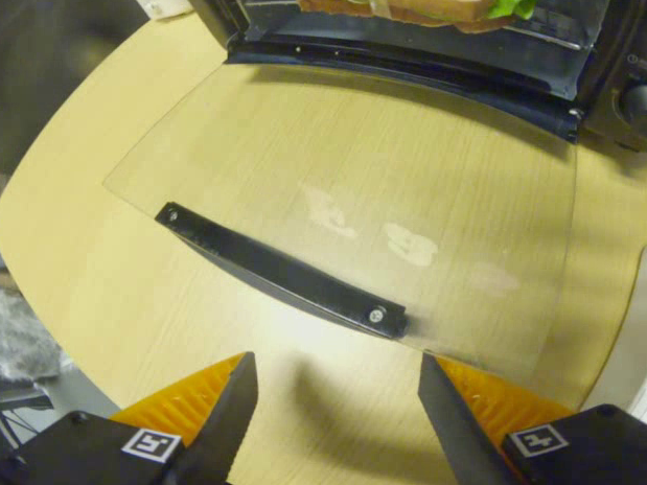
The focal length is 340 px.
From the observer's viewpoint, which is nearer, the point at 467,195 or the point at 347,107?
the point at 467,195

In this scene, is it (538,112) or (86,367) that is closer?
(538,112)

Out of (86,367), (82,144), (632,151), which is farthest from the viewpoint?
(82,144)

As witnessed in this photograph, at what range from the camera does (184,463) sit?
6.3 centimetres

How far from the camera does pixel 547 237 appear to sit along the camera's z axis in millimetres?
156

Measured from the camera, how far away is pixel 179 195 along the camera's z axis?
0.23m

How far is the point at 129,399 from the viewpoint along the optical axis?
194 millimetres

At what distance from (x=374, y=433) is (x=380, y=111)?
0.723 feet

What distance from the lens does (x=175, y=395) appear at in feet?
0.33

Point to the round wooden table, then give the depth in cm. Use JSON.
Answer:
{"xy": [87, 253], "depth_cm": 24.9}

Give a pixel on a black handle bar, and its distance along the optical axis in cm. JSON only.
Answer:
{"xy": [280, 272], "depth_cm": 16.7}

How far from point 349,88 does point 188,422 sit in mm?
236

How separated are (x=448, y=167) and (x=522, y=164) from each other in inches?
1.76

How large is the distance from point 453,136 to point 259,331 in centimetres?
17.4

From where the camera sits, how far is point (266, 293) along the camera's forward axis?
190mm

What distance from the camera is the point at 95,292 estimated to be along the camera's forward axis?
0.23 metres

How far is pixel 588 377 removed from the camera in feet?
0.42

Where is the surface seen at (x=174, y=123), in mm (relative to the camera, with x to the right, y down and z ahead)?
(-132, -116, 262)

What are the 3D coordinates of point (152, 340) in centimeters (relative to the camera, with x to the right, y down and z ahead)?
(-11.7, 7.7, 20.4)
